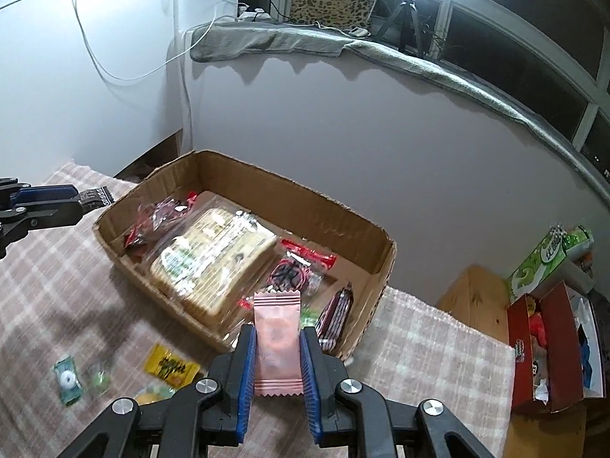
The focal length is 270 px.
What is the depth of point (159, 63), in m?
0.53
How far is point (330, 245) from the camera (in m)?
0.29
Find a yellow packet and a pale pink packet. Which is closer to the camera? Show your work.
Yellow packet: pixel (171, 365), depth ≈ 21.0 cm
Pale pink packet: pixel (278, 343), depth ≈ 12.1 cm
Depths: 12.1 < 21.0
Closer to the camera: pale pink packet
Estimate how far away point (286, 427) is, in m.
0.19
